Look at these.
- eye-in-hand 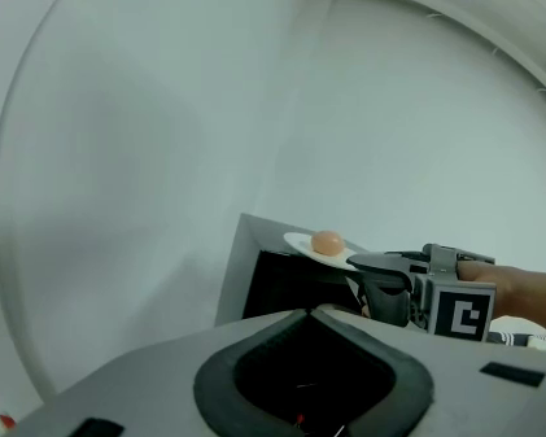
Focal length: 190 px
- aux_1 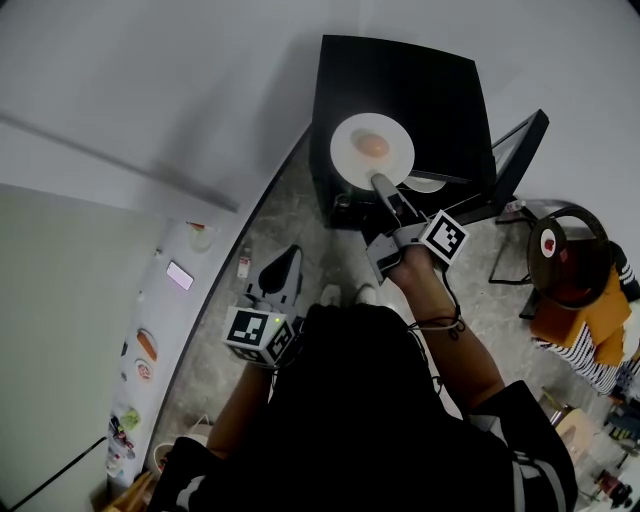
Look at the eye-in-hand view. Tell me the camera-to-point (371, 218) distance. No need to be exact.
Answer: 93 cm
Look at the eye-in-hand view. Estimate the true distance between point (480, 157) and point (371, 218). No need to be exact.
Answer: 83 cm
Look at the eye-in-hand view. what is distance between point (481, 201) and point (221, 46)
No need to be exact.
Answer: 152 cm
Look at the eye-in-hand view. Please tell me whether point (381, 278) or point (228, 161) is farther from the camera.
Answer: point (228, 161)
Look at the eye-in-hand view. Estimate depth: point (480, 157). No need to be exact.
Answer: 75 cm
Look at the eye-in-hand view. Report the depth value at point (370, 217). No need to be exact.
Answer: 93 cm
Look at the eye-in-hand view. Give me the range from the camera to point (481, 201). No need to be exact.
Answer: 77 cm
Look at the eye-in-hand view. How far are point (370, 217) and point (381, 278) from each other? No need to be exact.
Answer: 80 cm
